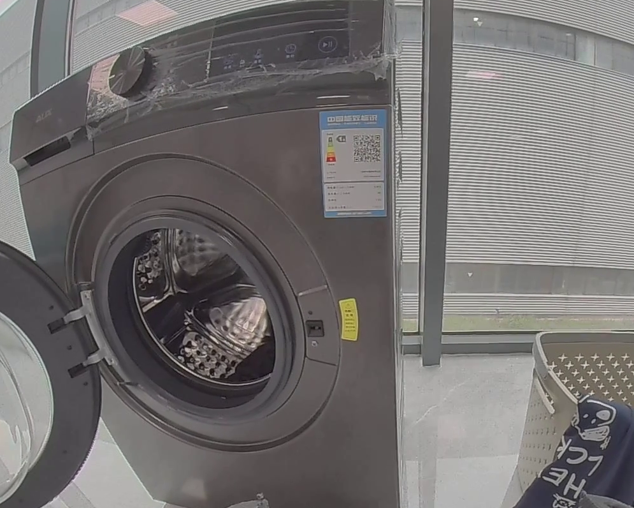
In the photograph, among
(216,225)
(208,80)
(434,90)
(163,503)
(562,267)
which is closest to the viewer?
(208,80)

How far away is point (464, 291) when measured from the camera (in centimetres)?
113.4

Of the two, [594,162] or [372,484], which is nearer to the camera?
[372,484]

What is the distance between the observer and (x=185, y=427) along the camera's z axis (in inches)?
20.91

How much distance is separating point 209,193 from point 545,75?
1.108 m

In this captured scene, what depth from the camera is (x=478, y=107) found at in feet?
3.213

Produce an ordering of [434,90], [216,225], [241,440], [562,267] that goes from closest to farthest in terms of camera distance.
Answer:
[216,225] → [241,440] → [434,90] → [562,267]

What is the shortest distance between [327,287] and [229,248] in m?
0.126

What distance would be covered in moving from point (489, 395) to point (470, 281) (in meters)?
0.433

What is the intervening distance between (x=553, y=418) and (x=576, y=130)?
1005 millimetres

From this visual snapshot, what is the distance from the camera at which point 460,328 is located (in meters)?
1.170

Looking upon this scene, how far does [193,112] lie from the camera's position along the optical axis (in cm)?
37.5

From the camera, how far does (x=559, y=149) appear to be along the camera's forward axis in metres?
0.937

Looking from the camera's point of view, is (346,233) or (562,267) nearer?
(346,233)

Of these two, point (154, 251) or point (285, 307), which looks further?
point (154, 251)

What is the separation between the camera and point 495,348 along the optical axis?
3.491ft

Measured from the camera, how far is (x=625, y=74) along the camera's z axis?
80.4cm

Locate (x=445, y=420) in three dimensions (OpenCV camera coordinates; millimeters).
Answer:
(340, 454, 782)

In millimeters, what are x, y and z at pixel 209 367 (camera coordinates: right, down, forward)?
(-248, 241, 725)

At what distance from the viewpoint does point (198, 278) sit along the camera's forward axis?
2.615 feet

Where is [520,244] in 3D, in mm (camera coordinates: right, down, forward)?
(711, -62, 1045)

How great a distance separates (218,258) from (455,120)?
822 mm

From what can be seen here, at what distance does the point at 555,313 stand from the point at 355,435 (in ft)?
3.560
